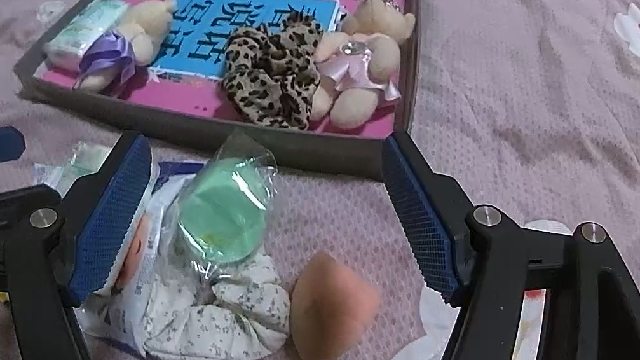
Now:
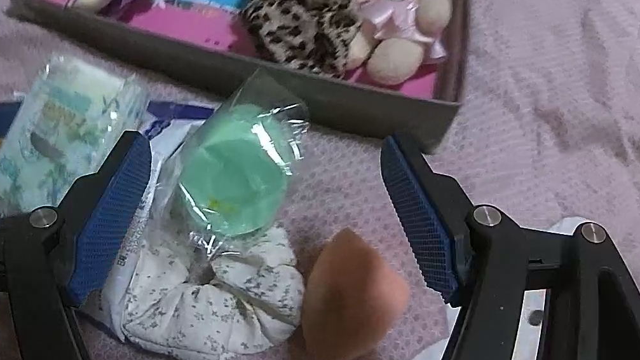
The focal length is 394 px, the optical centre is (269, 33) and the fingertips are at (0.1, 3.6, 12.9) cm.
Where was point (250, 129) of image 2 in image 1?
[230, 177]
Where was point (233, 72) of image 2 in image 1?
[217, 133]
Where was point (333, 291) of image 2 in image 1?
[315, 304]
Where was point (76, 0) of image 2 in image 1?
[81, 83]
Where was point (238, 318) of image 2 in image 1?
[238, 331]
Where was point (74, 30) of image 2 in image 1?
[82, 108]
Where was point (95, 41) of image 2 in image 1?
[101, 116]
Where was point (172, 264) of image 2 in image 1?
[181, 291]
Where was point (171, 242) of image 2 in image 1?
[179, 274]
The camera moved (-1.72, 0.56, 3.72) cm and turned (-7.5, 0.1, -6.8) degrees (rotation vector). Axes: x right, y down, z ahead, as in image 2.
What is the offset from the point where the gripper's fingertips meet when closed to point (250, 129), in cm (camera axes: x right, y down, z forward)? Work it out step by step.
Same point in image 1: (230, 177)
Lens distortion: too large to triangulate
Depth by eye: about 13.6 cm
Right of the camera = (x - centre x) * depth / focal length = (250 - 269) * 13.6 / 394 = -0.7 cm
Down from the camera = (y - centre y) * depth / focal length = (129 - 33) * 13.6 / 394 = 3.3 cm
From the fingertips = (right, down, depth) - fingertips = (-0.7, 3.3, 13.6) - (0.1, 3.6, 12.9) = (-0.8, -0.3, 0.7) cm
Between the fingers? maybe
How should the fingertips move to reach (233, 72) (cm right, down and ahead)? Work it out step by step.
Same point in image 1: (217, 133)
Lens distortion: too large to triangulate
Depth by eye: about 18.1 cm
Right of the camera = (x - centre x) * depth / focal length = (233 - 269) * 18.1 / 394 = -1.7 cm
Down from the camera = (y - centre y) * depth / focal length = (72 - 33) * 18.1 / 394 = 1.8 cm
From the fingertips = (right, down, depth) - fingertips = (-1.7, 1.8, 18.1) - (0.1, 3.6, 12.9) = (-1.8, -1.8, 5.2) cm
Between the fingers? no
